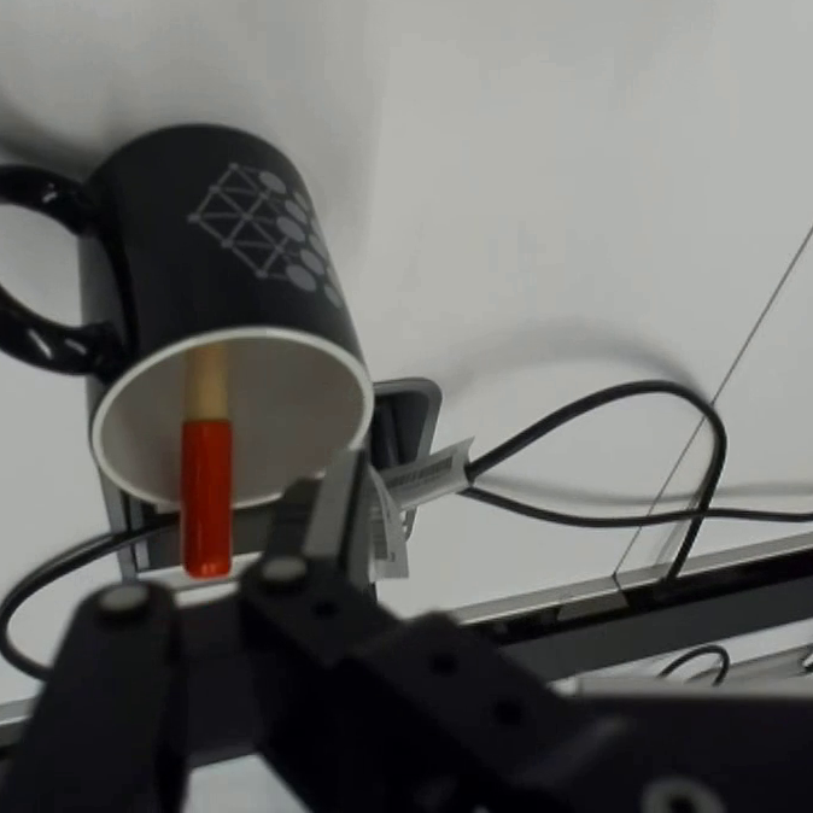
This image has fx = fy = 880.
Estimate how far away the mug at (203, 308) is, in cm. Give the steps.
Physical size: about 9.2 cm
Edge pixels: (34, 365), (332, 266)
Size in the image = sqrt((332 - 34)^2 + (365 - 266)^2) = 314 px
Depth = focal length * physical size / size in the image = 880 * 9.2 / 314 = 25.8 cm
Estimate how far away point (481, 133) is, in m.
0.328
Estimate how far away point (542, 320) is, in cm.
42.0
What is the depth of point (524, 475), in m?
0.520
